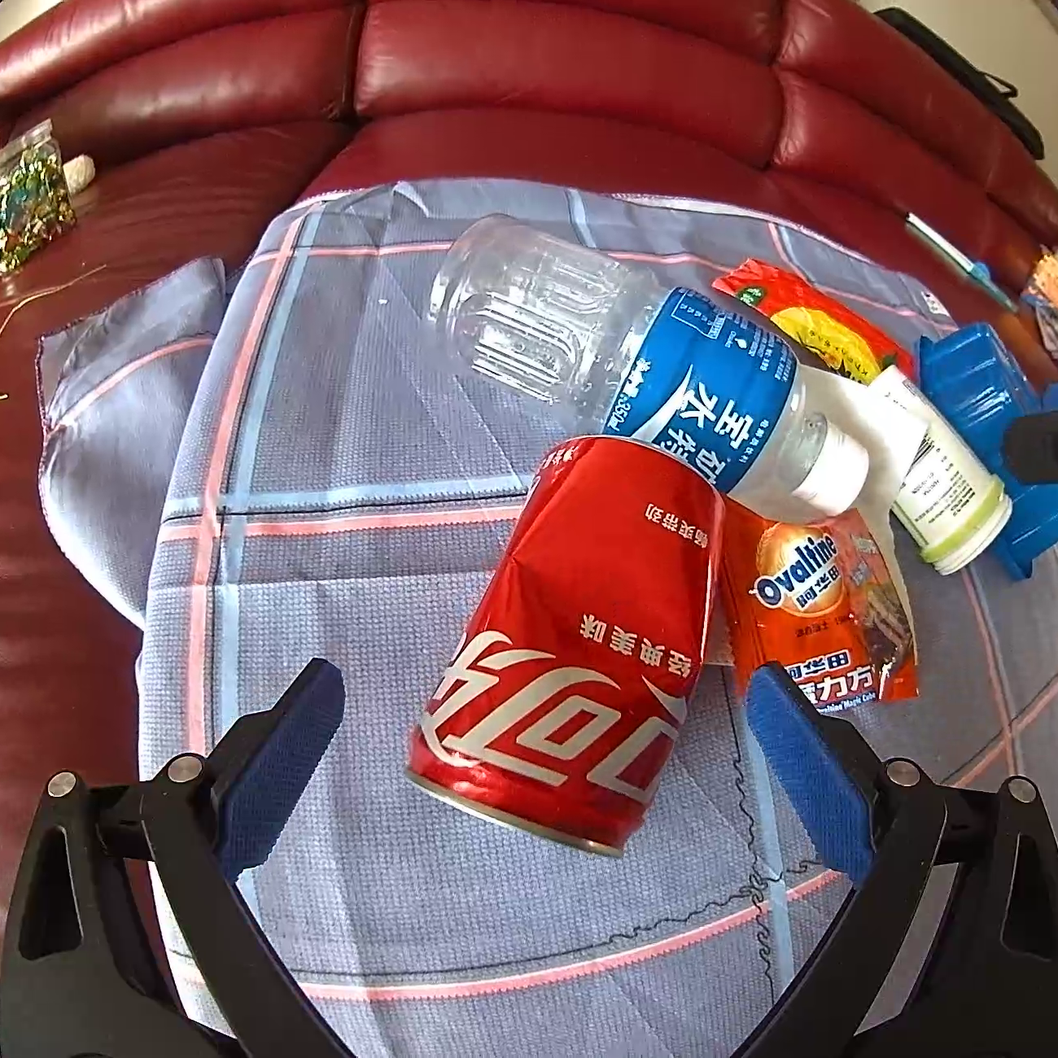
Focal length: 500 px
Q: How wide is the red cola can at pixel [553, 718] where the fingers would close on it?
[a] 2 centimetres [b] 3 centimetres [c] 5 centimetres
A: c
Q: How far away does the red cola can at pixel [553, 718] sit from the point where this was shot?
[a] 9 centimetres [b] 4 centimetres [c] 2 centimetres [d] 18 centimetres
A: a
